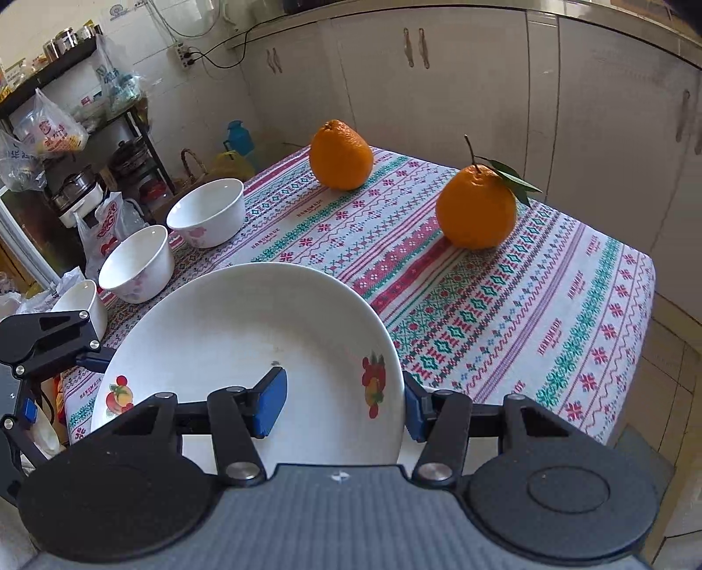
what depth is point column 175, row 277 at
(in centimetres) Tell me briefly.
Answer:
In camera coordinates, point column 175, row 277 has a depth of 38.2 centimetres.
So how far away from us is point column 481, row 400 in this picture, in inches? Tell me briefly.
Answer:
The depth of point column 481, row 400 is 8.3 inches.
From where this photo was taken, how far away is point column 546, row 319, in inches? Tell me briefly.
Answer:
The range from the camera to point column 546, row 319 is 9.4 inches.
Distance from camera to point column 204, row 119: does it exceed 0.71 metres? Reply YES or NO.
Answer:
YES
